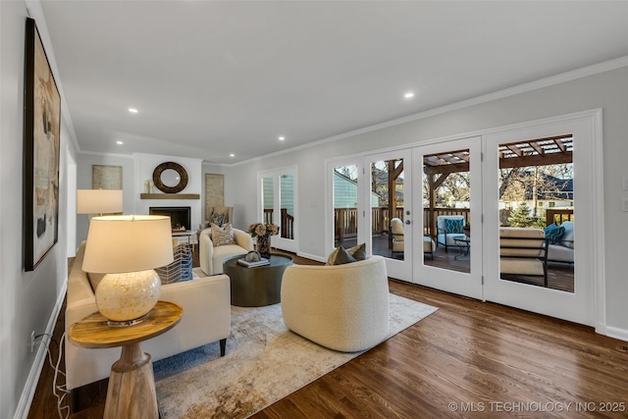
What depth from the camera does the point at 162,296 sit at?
1840 millimetres

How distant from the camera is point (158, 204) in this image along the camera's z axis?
22.7 ft

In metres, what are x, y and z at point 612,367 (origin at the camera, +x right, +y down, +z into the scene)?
(2.17, 1.15, 2.02)

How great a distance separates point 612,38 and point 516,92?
86cm

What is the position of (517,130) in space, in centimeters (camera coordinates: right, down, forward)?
(221, -85, 301)

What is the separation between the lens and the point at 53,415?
62.1 inches

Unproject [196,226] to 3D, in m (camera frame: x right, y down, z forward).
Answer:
(-3.12, 0.44, 7.38)

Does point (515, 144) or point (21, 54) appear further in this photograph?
point (515, 144)

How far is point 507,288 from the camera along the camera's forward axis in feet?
10.3

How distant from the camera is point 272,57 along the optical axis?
7.88 feet

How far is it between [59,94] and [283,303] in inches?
121

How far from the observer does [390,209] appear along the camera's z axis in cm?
430

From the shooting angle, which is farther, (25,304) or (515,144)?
(515,144)

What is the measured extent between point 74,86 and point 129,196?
15.5 feet

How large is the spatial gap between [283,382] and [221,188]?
24.2 feet

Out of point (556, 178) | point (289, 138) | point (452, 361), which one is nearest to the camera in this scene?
point (452, 361)

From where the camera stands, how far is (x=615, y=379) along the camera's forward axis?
1890mm

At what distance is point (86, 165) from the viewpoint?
6.49 m

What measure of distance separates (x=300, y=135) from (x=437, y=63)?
293 centimetres

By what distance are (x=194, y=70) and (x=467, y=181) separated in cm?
329

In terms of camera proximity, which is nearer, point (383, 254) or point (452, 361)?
point (452, 361)

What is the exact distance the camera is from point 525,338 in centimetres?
245

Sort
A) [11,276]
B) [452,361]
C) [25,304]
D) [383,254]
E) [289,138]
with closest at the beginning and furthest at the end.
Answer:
[11,276], [25,304], [452,361], [383,254], [289,138]
